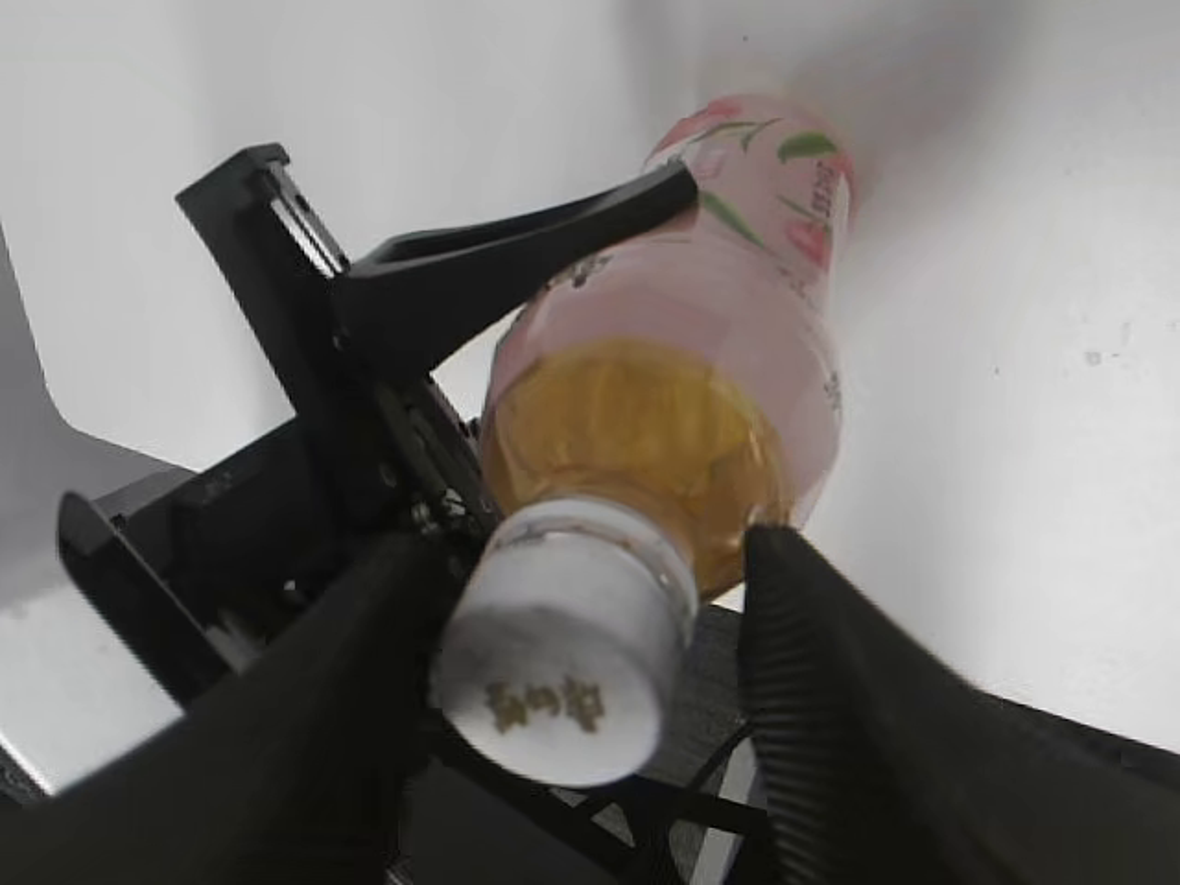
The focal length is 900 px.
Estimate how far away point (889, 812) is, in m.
0.07
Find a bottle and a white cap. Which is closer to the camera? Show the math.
Bottle: pixel (660, 415), depth ≈ 12.8 cm
White cap: pixel (566, 635), depth ≈ 10.1 cm
Comparison: 10.1 < 12.8
Closer: white cap
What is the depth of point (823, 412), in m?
0.15
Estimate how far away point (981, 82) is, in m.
0.25
